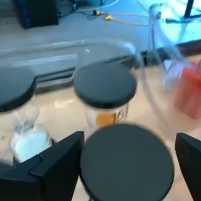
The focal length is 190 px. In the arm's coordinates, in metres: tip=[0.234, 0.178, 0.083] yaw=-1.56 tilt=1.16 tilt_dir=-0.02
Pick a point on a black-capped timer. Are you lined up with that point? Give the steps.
Black-capped timer: at (123, 165)
Spot straight below the gripper: (129, 140)
Error right in the picture ≈ -0.005 m
Error up in the picture ≈ -0.021 m
Picture right, in the arm's axes = (cos(yaw), sin(yaw)) = (cos(-1.56), sin(-1.56)) = (0.011, -1.000)
Picture up, in the arm's axes = (-sin(yaw), cos(yaw)) = (1.000, 0.011)
Move = error right × picture right + error up × picture up = -0.005 × (0.011, -1.000) + (-0.021) × (1.000, 0.011) = (-0.021, 0.005) m
Goal = tip + move = (0.234, 0.178) + (-0.021, 0.005) = (0.213, 0.183) m
Length of the move = √((-0.021)² + 0.005²) = 0.022 m
Lined up (within 0.02 m)? 0.022 ≥ 0.02, so no
